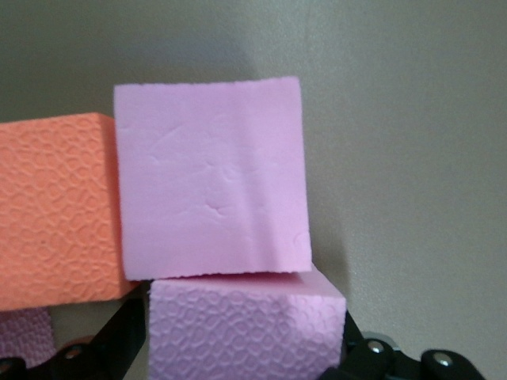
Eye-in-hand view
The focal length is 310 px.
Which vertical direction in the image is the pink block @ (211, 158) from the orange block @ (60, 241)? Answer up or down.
up
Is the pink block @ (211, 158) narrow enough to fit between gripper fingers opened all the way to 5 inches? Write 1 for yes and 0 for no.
1
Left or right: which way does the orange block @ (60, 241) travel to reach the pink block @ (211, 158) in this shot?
right
